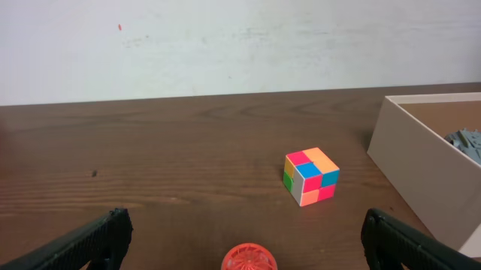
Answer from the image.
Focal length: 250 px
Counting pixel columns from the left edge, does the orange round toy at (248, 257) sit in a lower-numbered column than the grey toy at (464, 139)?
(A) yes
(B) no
(A)

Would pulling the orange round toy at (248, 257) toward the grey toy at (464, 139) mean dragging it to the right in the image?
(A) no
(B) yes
(B)

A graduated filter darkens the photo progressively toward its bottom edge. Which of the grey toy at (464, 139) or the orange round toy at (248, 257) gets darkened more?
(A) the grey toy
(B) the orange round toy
(B)

